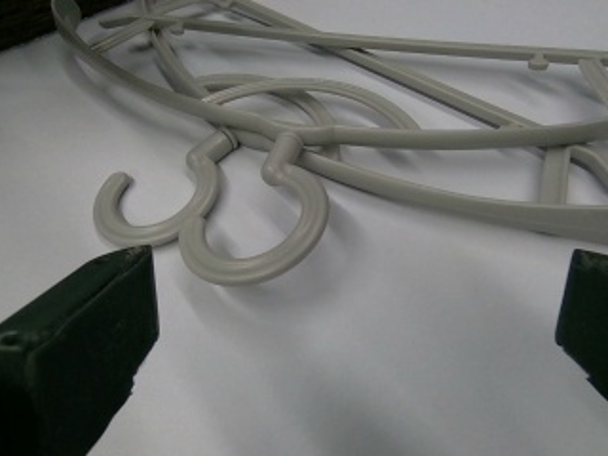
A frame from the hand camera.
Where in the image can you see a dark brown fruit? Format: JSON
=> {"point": null}
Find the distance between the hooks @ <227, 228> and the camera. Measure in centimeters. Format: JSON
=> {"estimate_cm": 20.1}
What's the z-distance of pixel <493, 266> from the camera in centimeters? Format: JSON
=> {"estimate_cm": 17.4}
